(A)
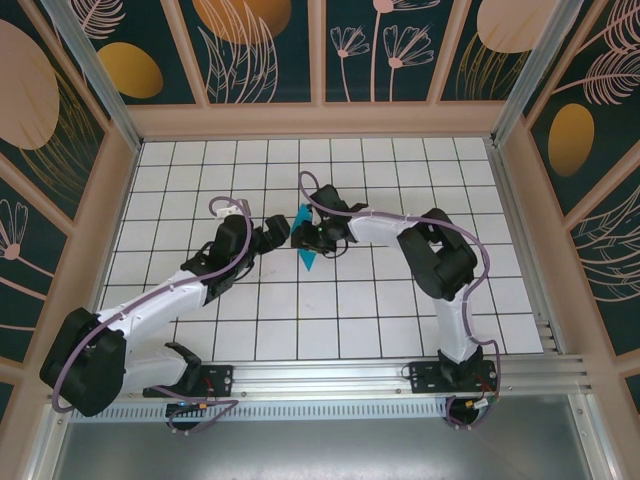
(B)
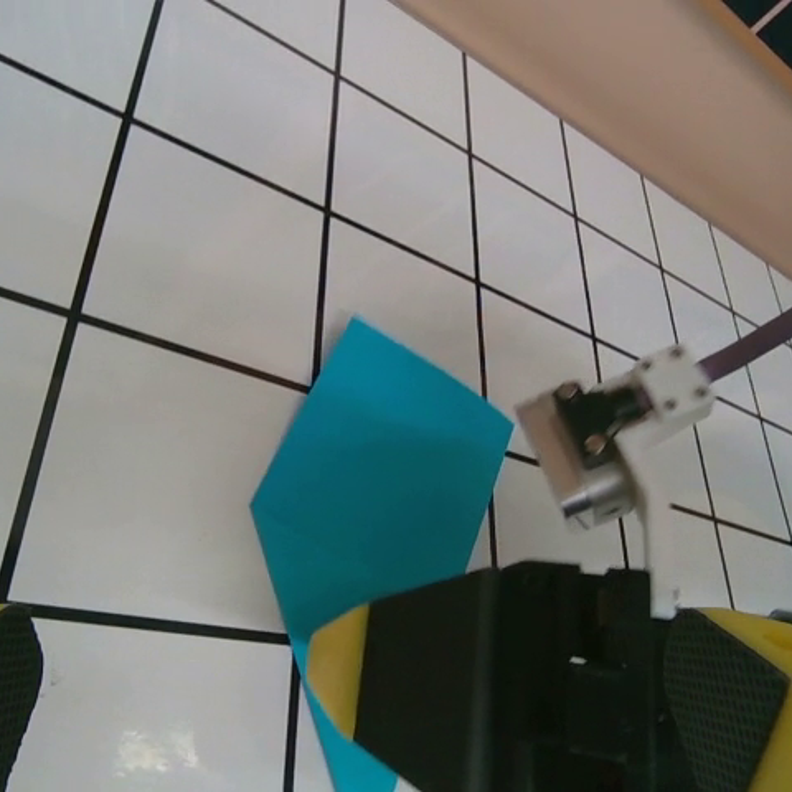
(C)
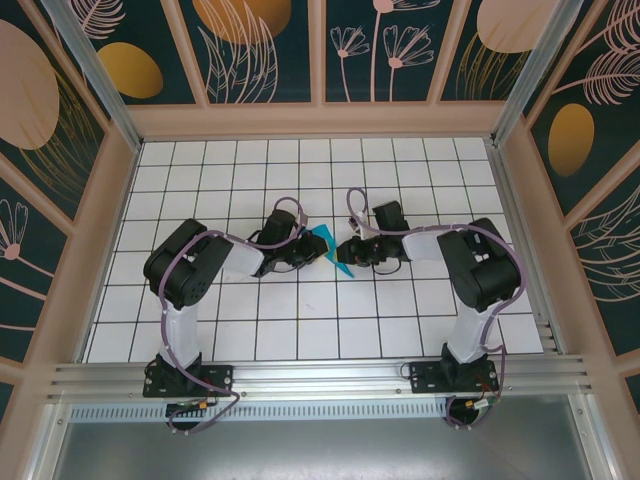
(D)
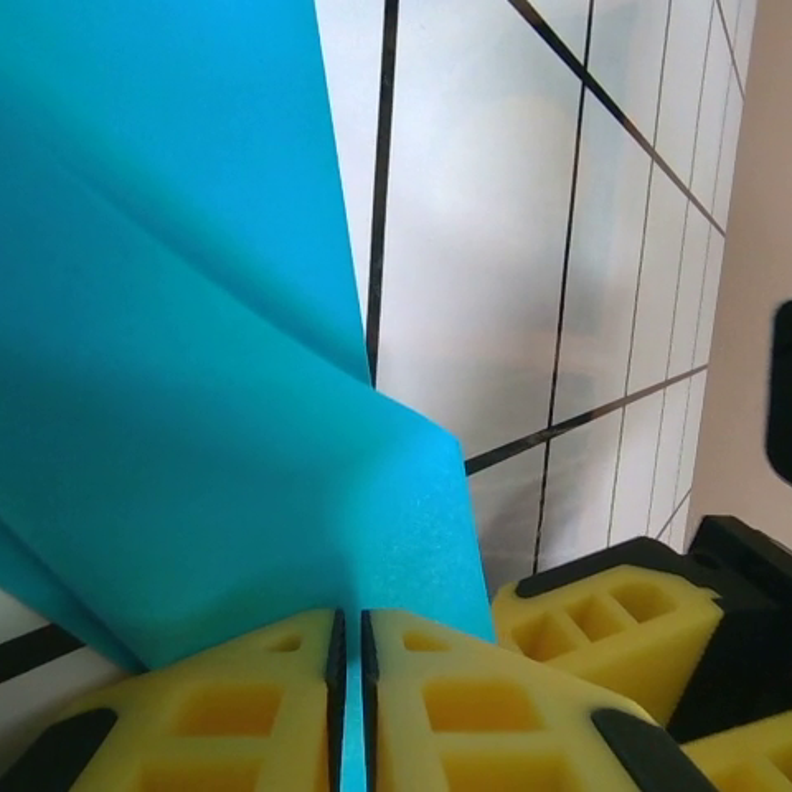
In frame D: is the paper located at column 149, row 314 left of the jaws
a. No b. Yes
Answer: b
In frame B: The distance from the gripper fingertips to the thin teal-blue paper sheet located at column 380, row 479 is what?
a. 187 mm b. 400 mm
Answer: a
